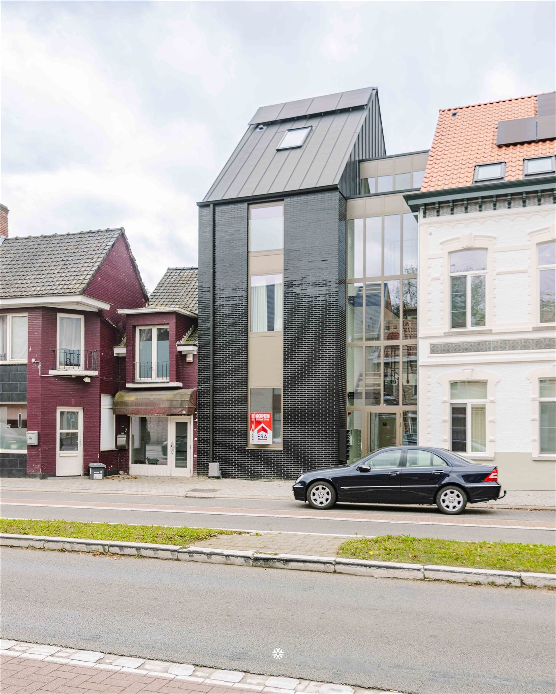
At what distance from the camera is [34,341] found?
21594mm

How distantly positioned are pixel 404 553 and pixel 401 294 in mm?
13350

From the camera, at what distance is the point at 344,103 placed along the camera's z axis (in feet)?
79.2

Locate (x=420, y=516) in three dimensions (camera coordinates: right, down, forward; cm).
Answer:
(280, 336, 1258)

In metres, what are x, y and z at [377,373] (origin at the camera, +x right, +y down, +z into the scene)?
(3.25, 0.86, 20.88)

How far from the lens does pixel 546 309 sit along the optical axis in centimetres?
1750

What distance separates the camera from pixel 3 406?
2211 cm

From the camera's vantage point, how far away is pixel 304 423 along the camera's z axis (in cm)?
2034

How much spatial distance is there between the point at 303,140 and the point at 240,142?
2.76 metres

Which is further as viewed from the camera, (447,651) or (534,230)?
(534,230)

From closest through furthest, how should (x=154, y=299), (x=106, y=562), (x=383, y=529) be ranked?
(x=106, y=562), (x=383, y=529), (x=154, y=299)

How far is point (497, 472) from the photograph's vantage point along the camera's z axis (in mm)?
13906

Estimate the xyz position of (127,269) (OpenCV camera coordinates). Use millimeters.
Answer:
(-6049, -3108, 25656)

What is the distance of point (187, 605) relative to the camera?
6660mm

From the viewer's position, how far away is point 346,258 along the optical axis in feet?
70.4

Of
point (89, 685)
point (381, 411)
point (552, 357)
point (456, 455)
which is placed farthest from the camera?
point (381, 411)

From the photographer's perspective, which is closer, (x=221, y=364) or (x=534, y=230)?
(x=534, y=230)

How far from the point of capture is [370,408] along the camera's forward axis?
67.8 feet

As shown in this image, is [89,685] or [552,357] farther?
[552,357]

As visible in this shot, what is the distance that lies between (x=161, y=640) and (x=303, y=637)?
1.27 metres

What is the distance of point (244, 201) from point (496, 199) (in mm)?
8329

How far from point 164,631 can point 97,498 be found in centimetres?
1139

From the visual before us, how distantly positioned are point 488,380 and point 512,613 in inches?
472
